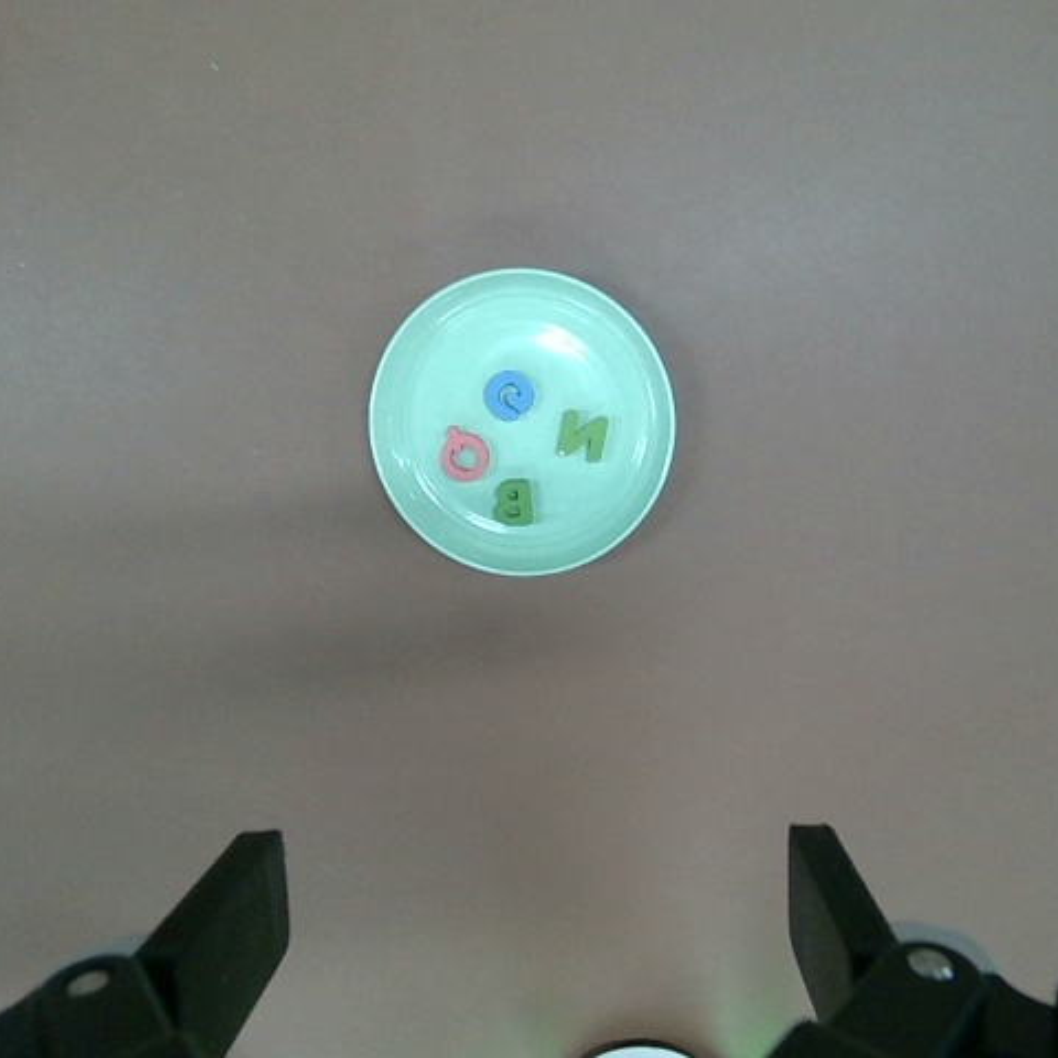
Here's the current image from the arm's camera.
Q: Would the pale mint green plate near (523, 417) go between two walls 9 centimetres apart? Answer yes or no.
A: No.
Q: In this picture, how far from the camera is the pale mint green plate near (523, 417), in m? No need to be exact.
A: Roughly 0.57 metres.
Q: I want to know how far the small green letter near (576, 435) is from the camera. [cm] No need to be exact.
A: Roughly 57 centimetres.
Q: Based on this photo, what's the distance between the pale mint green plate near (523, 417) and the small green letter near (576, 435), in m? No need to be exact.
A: Roughly 0.04 metres.
